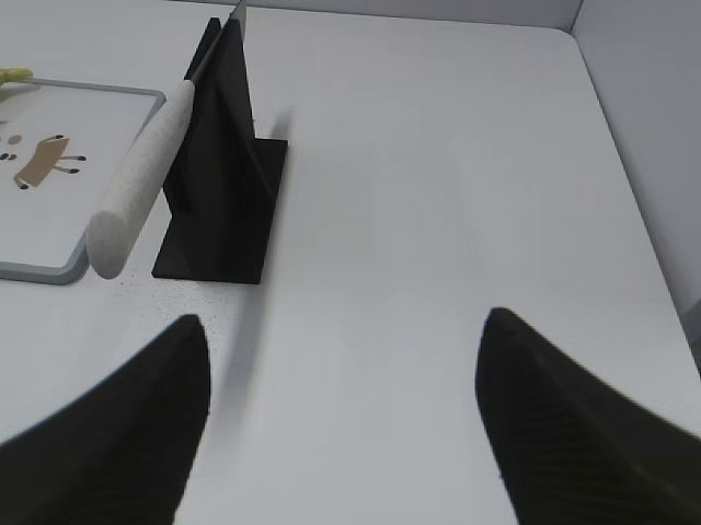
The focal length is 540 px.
camera depth of the stand at (225, 164)	15.1 inches
camera proximity the knife handle at (137, 186) vs the surface at (355, 422)	the knife handle at (137, 186)
the surface at (158, 486) distance to camera	3.6 inches
depth order the surface at (115, 335) vs the surface at (354, 159) - farther	the surface at (354, 159)
depth reading for the surface at (146, 211)	10.1 inches
